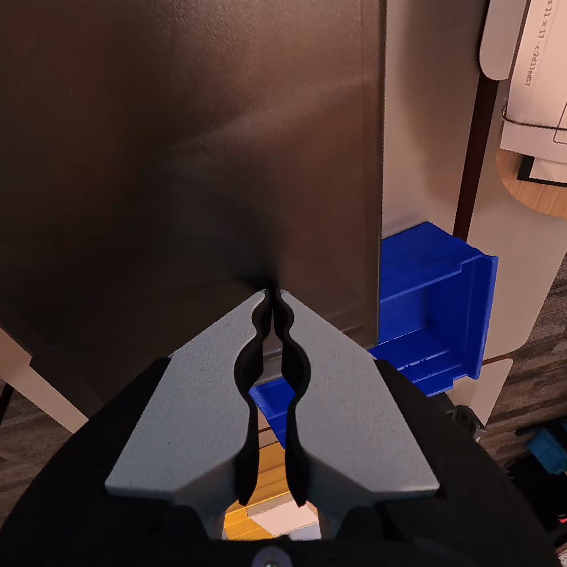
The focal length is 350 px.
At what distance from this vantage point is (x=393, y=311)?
496 millimetres

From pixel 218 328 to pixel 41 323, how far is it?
0.082m

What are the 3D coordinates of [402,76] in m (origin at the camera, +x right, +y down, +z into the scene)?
(0.100, -0.174, 0.330)

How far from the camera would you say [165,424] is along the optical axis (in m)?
0.072

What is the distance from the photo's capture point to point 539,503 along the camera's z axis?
2959mm

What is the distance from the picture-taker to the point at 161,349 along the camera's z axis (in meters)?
0.159

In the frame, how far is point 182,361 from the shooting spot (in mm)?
90

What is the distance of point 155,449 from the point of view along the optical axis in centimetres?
6.6

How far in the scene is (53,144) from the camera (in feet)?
0.341

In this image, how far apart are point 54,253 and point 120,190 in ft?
0.111

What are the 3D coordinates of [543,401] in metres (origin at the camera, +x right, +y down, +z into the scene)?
(1.853, 0.859, 2.524)

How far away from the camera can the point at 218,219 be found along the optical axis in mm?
130

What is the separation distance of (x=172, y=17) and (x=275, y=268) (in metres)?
0.084

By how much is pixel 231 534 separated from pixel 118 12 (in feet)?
2.883

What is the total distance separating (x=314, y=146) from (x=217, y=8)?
4.5cm

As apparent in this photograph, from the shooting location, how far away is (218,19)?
0.099 m

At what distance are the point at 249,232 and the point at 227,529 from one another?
2.607ft

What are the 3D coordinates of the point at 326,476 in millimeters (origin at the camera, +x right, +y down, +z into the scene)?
(8, 37, 64)
